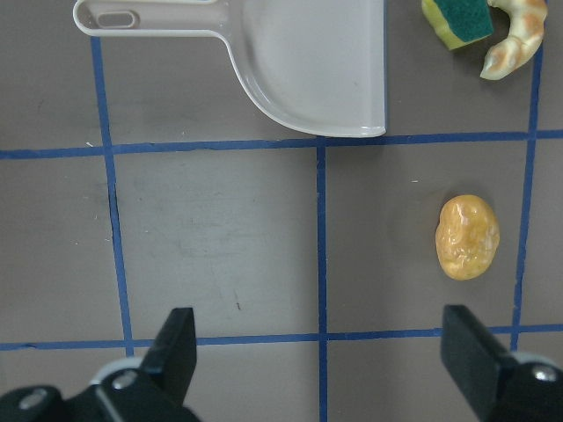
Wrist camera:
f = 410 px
Prompt: The beige dustpan at (308, 61) — depth? Measure in millimetres. Answer in a sentence.
Response: Looking through the camera, the beige dustpan at (308, 61) is about 444 mm away.

Prompt: camera to the surface at (208, 16) distance pls
Measure in millimetres. Answer in a sentence.
Response: The surface at (208, 16) appears at a camera distance of 434 mm.

Prompt: Need depth of the surface at (223, 351) from the camera. Measure in millimetres. Answer in a sentence.
Response: From where the picture was taken, the surface at (223, 351) is about 509 mm away.

Prompt: distance camera the surface at (248, 37)
Measure in millimetres. Answer in a sentence.
Response: Seen from the camera, the surface at (248, 37) lies at a depth of 438 mm.

Prompt: The surface at (307, 311) — depth? Measure in millimetres. Answer in a sentence.
Response: Judging by eye, the surface at (307, 311) is 500 mm from the camera.

Prompt: Depth-wise, which is further back, the surface at (171, 335) or the surface at (186, 83)? Answer in a sentence.
Response: Given the surface at (171, 335) and the surface at (186, 83), the farther one from the lens is the surface at (186, 83).

